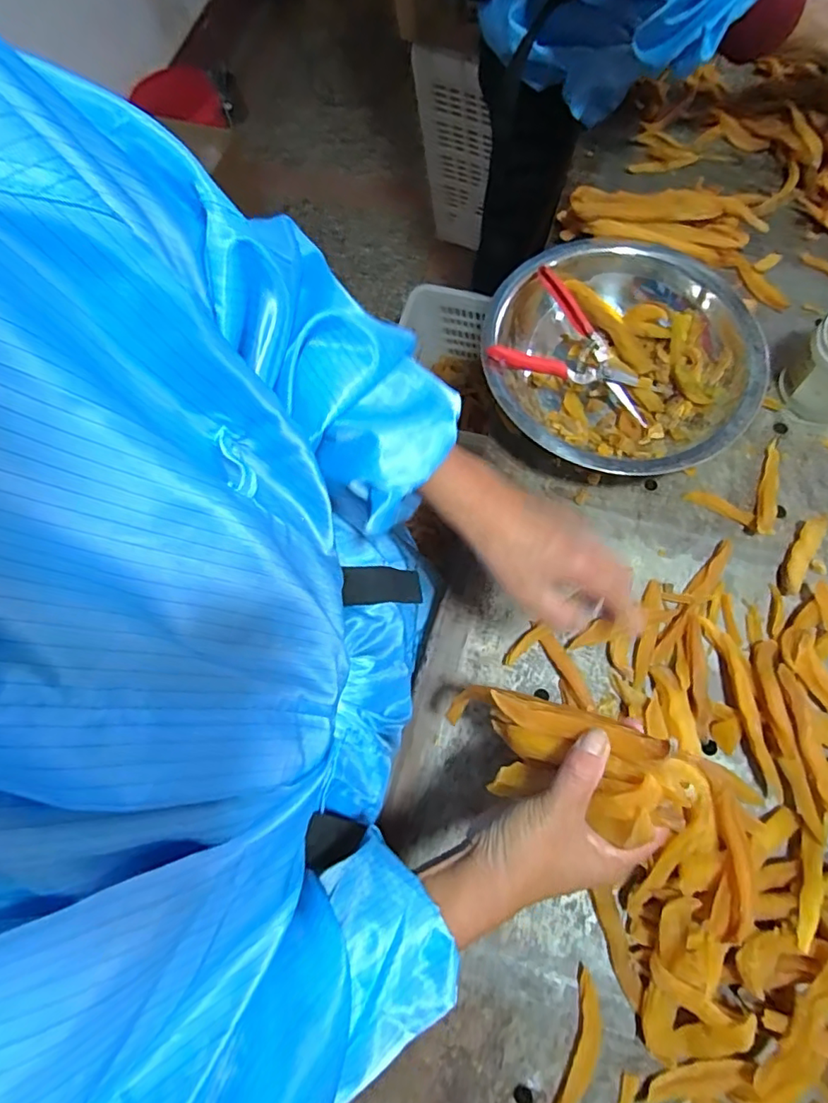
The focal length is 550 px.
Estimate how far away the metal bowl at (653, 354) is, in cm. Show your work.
Endpoints: (482, 356), (769, 356)
Actual size ≈ 30.0 cm
Apparent size = 769 − 482 = 287 px
Distance from the camera = focal length × actual size / apparent size = 550 × 30.0 / 287 = 57.5 cm
